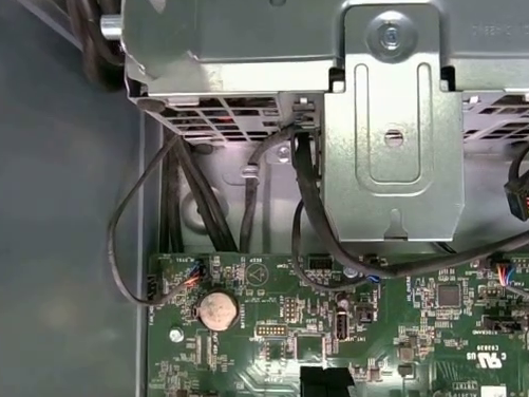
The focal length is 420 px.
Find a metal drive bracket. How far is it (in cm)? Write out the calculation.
Location: (392, 129)
Opposite edges: (392, 4), (392, 238)
Apparent size = 238 − 4 = 234 px
Actual size ≈ 8.3 cm
Depth = focal length × actual size ÷ apparent size = 420 × 8.3 ÷ 234 = 14.9 cm
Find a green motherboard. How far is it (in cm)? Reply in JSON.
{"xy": [444, 341], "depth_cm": 22.0}
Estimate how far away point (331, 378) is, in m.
0.136
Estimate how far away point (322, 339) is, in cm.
22.3
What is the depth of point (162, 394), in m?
0.225
